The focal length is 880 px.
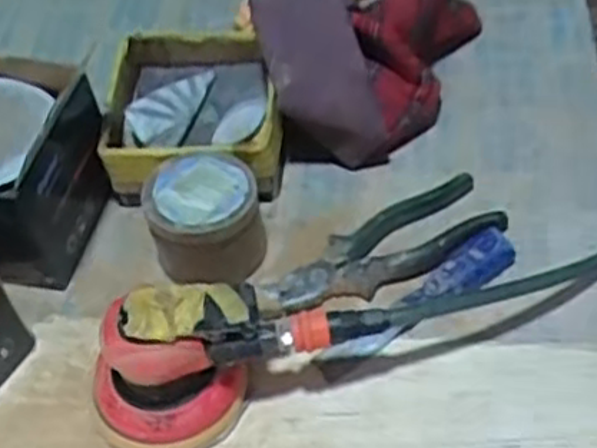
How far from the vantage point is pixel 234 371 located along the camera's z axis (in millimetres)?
562

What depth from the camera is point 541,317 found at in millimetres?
595

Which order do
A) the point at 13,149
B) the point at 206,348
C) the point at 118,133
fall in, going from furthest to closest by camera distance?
the point at 118,133 → the point at 13,149 → the point at 206,348

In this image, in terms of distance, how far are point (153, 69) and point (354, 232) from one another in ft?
0.766

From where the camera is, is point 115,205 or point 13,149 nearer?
point 13,149

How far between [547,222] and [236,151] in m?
0.234

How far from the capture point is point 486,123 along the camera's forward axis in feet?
2.350

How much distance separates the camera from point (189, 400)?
565 mm

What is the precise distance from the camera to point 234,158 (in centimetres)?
64.8

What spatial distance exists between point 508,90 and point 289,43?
20.1 centimetres

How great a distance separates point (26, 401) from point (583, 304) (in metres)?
0.392

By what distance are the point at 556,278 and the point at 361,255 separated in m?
0.137

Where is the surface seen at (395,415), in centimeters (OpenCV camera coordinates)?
(6.4, 12.6, 57.2)

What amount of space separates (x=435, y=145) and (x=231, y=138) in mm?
171

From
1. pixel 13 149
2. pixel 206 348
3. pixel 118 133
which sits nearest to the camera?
pixel 206 348

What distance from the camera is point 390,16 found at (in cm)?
74.2

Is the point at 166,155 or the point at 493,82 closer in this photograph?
the point at 166,155

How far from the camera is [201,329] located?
0.535m

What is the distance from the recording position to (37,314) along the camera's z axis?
2.151 ft

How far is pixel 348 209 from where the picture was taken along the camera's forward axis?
2.226 ft

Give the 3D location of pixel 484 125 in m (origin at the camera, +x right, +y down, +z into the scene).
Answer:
(0.151, -0.080, 0.716)

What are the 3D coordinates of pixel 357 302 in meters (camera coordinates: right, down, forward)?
(0.042, 0.057, 0.632)

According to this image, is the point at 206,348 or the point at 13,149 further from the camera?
the point at 13,149
